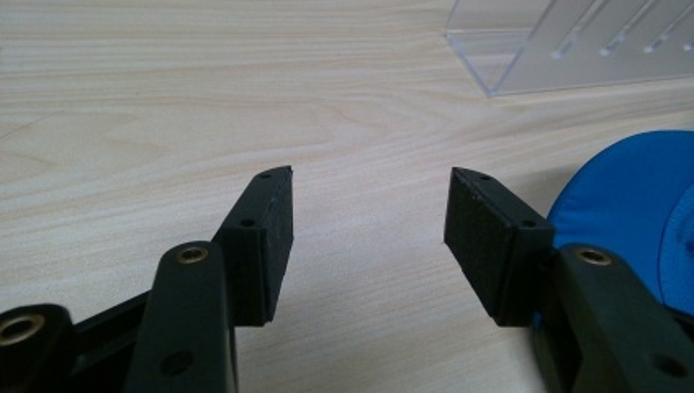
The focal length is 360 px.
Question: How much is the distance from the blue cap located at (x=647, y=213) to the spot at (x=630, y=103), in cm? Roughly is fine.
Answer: Estimated: 13 centimetres.

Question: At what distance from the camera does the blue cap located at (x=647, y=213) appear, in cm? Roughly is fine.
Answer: The depth is 15 centimetres.

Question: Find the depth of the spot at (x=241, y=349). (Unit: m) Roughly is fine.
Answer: Roughly 0.12 metres.

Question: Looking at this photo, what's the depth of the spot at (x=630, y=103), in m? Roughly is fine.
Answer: 0.24 metres, roughly.

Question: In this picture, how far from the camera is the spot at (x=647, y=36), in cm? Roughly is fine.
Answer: About 21 centimetres.

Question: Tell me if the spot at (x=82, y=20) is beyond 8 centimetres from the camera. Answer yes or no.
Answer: Yes.

